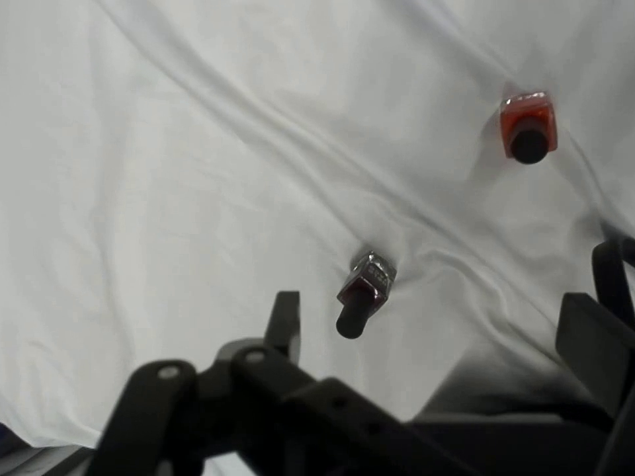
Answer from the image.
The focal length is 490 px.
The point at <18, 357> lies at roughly 507 millimeters from the camera.
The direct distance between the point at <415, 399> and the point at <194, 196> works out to 239 millimeters.
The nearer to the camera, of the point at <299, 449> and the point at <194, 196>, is the point at <299, 449>.
